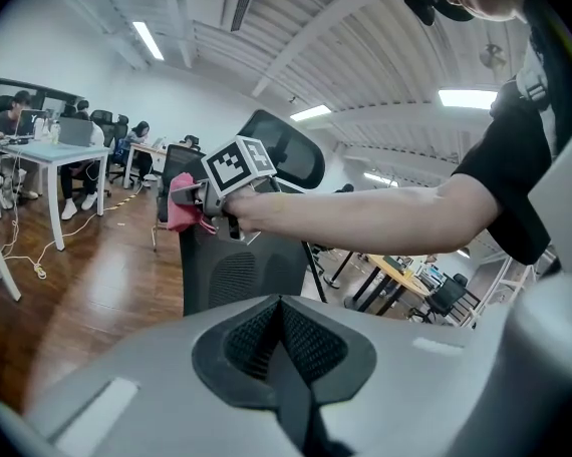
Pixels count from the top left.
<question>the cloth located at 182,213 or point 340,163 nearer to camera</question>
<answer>the cloth located at 182,213</answer>
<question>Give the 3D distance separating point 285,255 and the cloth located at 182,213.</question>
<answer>0.34 meters</answer>
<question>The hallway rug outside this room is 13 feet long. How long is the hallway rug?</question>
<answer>13 feet</answer>
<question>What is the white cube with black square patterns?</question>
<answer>A fiducial marker cube</answer>
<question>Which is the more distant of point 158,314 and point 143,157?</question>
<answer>point 143,157</answer>
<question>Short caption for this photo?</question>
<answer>Arm reaching across an open office</answer>
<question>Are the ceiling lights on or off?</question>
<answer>The ceiling lights are on.</answer>
